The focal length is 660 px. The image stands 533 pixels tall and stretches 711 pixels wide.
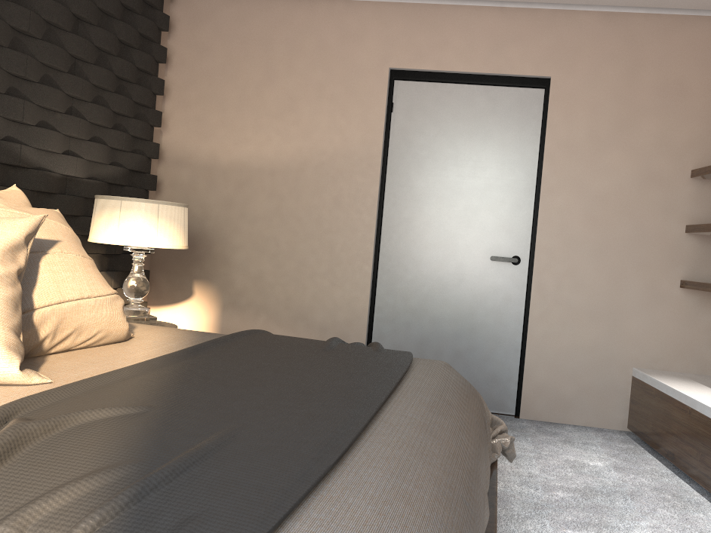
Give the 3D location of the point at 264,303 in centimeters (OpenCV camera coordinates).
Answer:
(-58, 24, 435)

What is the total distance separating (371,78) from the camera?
4.16 meters

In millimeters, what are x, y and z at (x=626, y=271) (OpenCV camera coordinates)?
(1620, 27, 3827)

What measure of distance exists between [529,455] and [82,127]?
2.82m

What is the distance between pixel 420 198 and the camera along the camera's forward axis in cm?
416

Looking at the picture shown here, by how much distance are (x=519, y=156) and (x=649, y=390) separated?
1576mm

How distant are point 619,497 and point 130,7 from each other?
3.61m

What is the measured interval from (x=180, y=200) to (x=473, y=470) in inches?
133

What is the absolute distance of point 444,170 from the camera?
412 cm

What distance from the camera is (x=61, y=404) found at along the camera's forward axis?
4.36ft

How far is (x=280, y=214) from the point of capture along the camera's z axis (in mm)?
4316

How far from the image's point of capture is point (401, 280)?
4.20 m

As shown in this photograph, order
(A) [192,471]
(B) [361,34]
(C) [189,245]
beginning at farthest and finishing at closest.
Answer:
(C) [189,245], (B) [361,34], (A) [192,471]

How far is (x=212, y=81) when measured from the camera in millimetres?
4407

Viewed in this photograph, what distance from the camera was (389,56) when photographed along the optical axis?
13.6 feet

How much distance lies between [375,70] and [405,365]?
8.37 ft

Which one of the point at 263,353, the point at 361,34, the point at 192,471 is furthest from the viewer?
the point at 361,34

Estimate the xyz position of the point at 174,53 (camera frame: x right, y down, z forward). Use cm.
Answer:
(-116, -139, 446)

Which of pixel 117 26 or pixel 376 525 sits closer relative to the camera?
pixel 376 525

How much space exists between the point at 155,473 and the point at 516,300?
3270 mm

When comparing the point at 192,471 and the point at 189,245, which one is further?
the point at 189,245

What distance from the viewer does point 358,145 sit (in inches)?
165

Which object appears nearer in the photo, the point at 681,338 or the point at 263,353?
the point at 263,353
